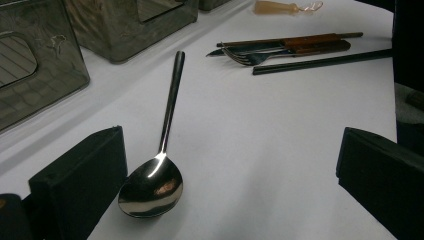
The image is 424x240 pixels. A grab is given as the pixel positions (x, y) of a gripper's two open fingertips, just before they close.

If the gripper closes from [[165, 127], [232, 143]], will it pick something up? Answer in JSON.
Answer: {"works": false, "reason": "misses"}

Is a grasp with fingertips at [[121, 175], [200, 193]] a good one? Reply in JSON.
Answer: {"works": true}

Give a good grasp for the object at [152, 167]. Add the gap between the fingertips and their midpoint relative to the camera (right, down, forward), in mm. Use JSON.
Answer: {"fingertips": [[118, 178], [201, 191]], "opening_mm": 53, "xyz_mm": [-33, 42, 138]}

